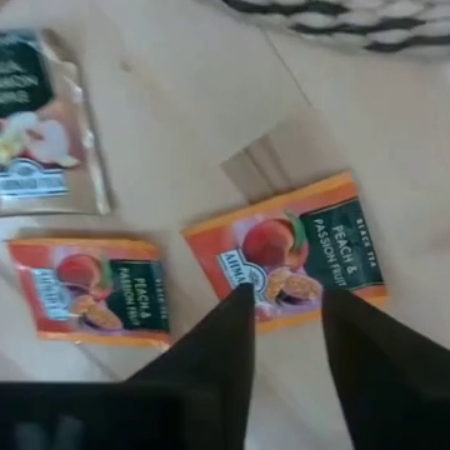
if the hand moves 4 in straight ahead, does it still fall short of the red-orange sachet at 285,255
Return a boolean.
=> False
